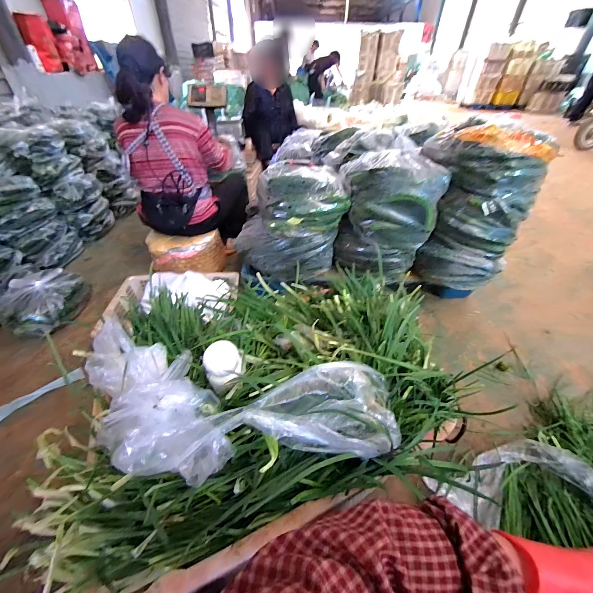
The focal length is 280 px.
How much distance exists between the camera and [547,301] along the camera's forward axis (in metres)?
1.320

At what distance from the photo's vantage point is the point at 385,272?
1138mm

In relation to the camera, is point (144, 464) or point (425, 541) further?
point (144, 464)

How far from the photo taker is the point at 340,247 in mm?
1161

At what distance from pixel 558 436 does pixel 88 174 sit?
2451mm

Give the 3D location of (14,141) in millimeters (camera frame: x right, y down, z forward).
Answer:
(-1459, -803, 1426)

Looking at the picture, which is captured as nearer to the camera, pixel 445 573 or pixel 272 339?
pixel 445 573

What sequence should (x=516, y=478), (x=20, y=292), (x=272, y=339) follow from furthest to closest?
(x=20, y=292)
(x=516, y=478)
(x=272, y=339)

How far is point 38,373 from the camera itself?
0.978 metres

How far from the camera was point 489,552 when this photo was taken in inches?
10.31

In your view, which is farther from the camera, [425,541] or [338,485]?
[338,485]

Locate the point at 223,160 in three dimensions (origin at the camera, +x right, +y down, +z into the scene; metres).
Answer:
(-0.333, -0.621, 1.263)

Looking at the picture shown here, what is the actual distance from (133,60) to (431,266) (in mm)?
1364

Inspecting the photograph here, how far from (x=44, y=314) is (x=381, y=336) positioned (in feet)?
4.050

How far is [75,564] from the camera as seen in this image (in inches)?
13.60

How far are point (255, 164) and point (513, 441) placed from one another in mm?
2295

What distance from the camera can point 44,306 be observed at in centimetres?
105.3

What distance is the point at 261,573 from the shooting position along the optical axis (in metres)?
0.219

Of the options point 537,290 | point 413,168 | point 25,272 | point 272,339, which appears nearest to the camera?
point 272,339

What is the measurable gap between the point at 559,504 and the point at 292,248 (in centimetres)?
104.0

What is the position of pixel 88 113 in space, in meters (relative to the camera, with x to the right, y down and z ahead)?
(-1.479, -1.301, 1.959)

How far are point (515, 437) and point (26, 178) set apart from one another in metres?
2.254

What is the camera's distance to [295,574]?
0.212 meters
